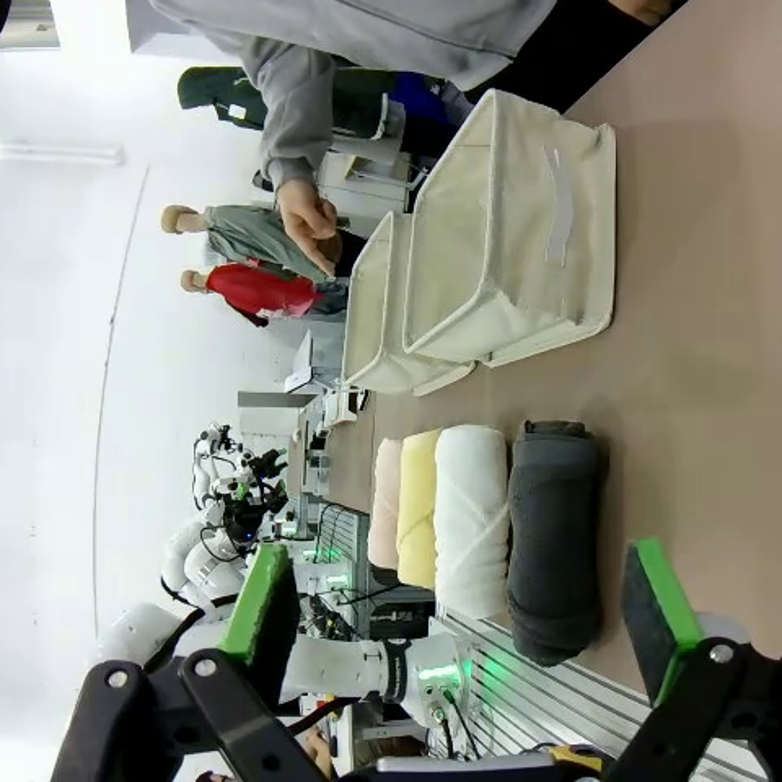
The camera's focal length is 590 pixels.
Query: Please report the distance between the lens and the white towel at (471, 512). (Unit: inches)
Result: Close to 25.2 inches.
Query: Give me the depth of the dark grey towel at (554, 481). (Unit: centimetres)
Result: 48.6 centimetres, roughly.
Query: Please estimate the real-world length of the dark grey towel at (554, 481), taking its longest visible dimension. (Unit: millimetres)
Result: Probably 210 millimetres.
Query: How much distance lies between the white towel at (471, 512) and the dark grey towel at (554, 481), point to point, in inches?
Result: Roughly 7.0 inches.
